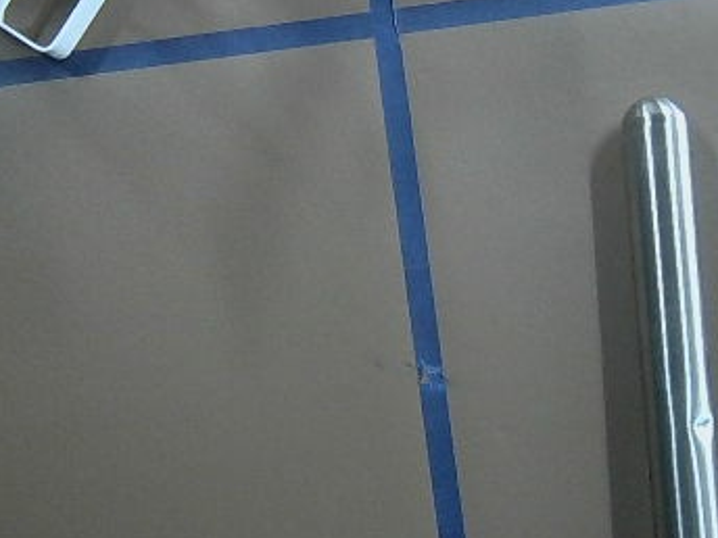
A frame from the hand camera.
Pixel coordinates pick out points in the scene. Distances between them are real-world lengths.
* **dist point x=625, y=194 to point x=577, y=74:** 4.9 centimetres
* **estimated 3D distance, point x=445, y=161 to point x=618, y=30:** 8.2 centimetres
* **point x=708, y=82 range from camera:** 35.3 centimetres
